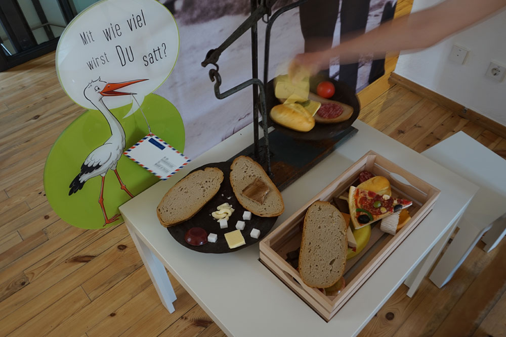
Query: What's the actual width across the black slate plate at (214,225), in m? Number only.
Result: 0.23
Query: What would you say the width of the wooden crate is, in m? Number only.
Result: 0.21
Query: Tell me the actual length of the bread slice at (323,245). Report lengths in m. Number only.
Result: 0.18
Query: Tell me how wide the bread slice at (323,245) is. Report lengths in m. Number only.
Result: 0.10
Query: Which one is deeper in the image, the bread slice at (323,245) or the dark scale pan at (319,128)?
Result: dark scale pan
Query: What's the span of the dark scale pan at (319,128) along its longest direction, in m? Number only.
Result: 0.23
